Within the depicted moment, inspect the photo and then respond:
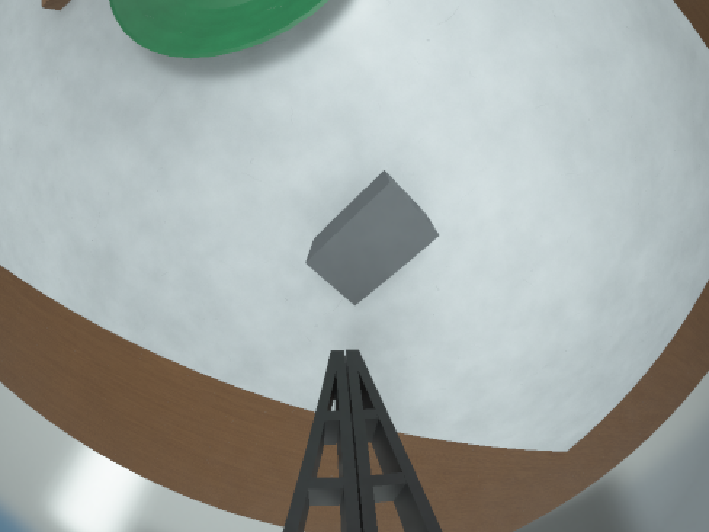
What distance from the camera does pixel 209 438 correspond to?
2.003 m

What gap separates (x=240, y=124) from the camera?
0.189m

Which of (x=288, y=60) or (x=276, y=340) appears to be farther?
(x=276, y=340)

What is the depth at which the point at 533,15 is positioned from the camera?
14.7 cm

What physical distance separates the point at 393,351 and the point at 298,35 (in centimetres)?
25.8

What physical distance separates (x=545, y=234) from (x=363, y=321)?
0.545ft

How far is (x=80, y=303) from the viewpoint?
0.265 meters

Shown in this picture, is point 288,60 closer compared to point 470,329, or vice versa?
point 288,60

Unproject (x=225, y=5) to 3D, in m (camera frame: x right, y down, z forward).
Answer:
(-0.078, -0.173, 0.146)

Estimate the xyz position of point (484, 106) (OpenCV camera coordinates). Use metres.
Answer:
(0.089, -0.105, 0.182)

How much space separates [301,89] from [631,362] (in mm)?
477

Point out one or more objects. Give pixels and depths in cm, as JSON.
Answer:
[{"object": "block", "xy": [371, 239], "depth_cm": 18.4}]

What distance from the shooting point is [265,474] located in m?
2.231

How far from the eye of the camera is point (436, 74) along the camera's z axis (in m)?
0.174

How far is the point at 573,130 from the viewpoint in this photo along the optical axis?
0.600 feet

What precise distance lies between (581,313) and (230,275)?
0.328 metres

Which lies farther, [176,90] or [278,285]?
[278,285]

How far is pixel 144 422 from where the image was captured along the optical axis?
2.015 meters
